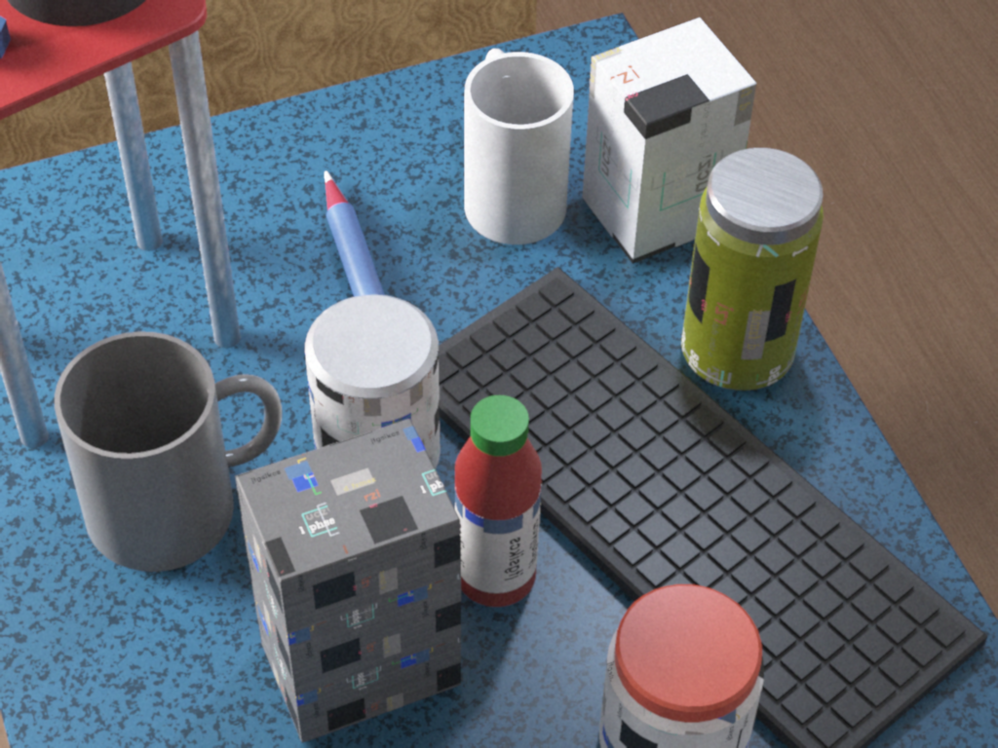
What's the distance to the jar located at (682,672) from the camera position in cm? Say it as you would aloud. One hundred centimetres
What's the distance to the keyboard located at (707,513) from the camera position in cm? Say it as you would aloud. One hundred seventeen centimetres
What's the distance to the bottle located at (498,504) from the camera position in cm? Say it as you would aloud. One hundred six centimetres
What's the distance to the spot at pixel (968,383) from the camera position in cm? Say it as you would aloud. Two hundred thirty-one centimetres
What's the distance to the box located at (355,577) from the camera position in cm? Say it as you would aloud. Ninety-eight centimetres
What's the distance to the spot at pixel (800,52) from the camera position in cm? Say it as you would aloud. Two hundred sixty-four centimetres
